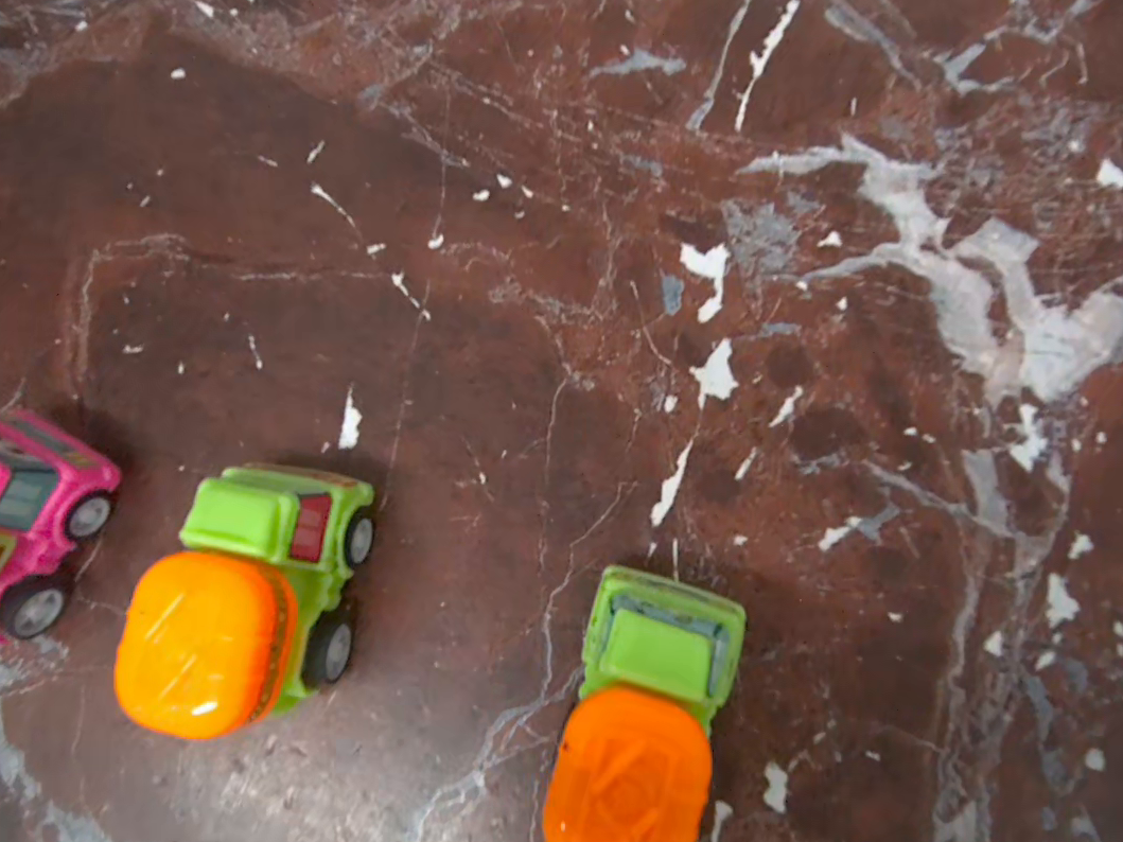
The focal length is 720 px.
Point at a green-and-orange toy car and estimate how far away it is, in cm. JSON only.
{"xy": [239, 632], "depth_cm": 12.5}
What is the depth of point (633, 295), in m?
0.16
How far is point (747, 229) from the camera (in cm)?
16.2
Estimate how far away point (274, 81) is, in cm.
17.7
